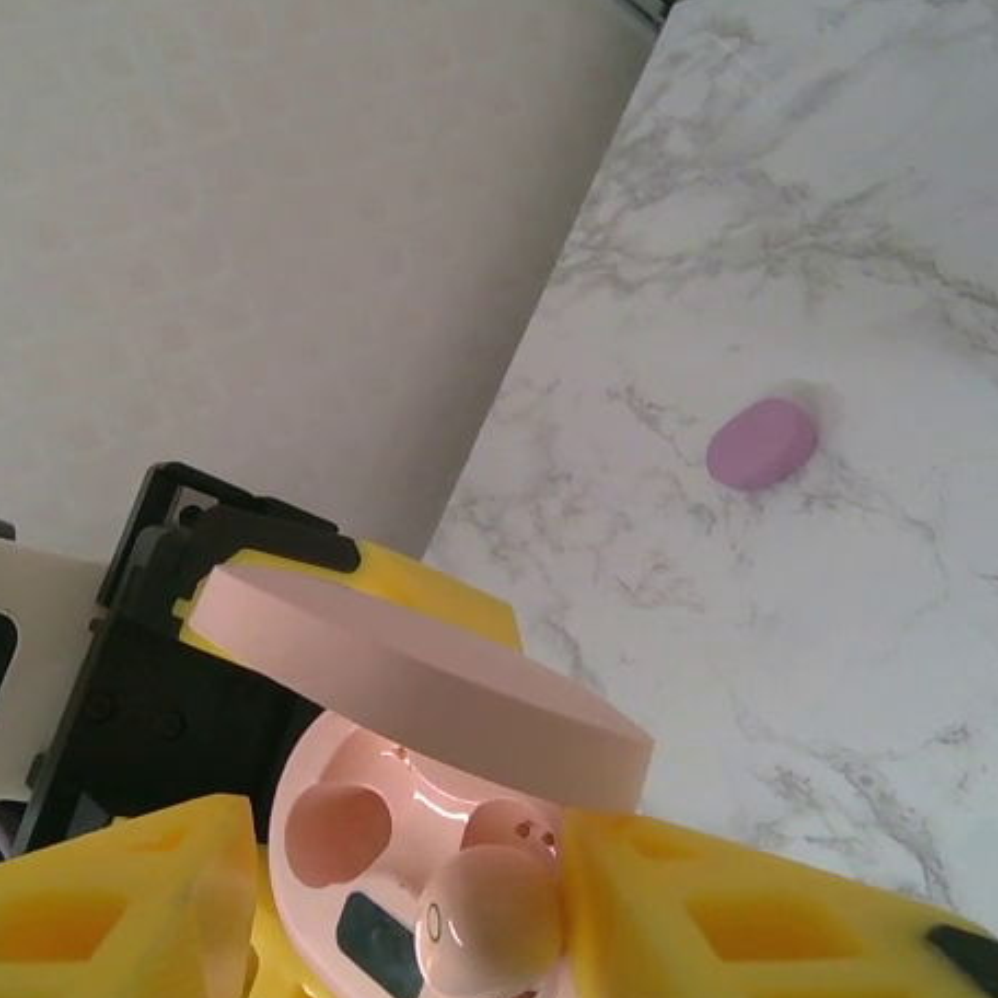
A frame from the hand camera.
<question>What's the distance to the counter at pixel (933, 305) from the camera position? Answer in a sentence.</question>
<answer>The z-distance from the camera to the counter is 43.7 cm.</answer>
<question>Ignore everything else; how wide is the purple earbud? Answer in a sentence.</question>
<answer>The estimated width of the purple earbud is 6.1 cm.</answer>
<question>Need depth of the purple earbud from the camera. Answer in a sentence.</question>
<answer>The distance between the camera and the purple earbud comes out to 47.0 cm.</answer>
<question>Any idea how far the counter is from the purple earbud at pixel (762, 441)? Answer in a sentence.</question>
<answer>The real-world distance between the counter and the purple earbud is approximately 10.7 cm.</answer>
